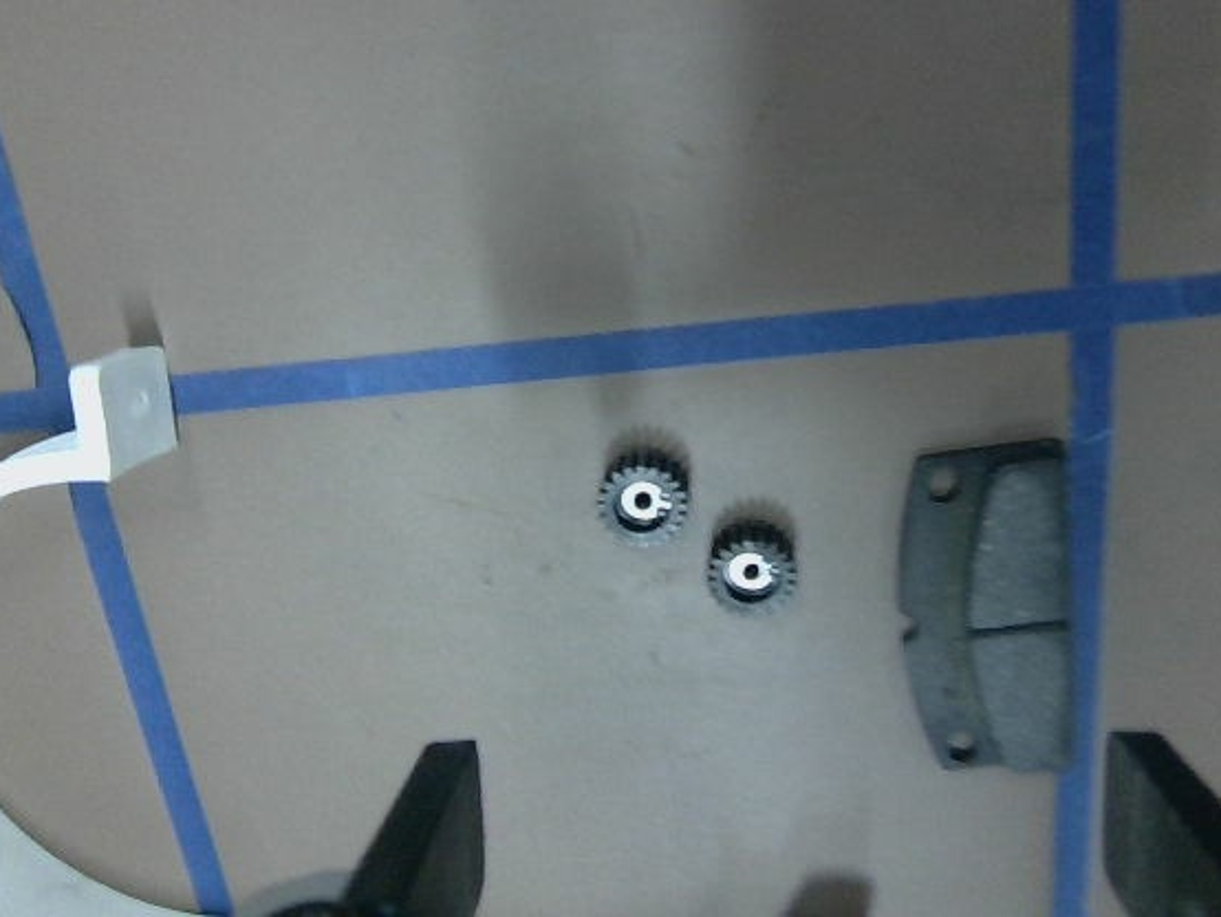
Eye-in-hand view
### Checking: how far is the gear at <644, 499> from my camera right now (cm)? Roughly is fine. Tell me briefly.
25 centimetres.

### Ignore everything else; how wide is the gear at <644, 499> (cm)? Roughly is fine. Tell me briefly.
It measures about 2 centimetres.

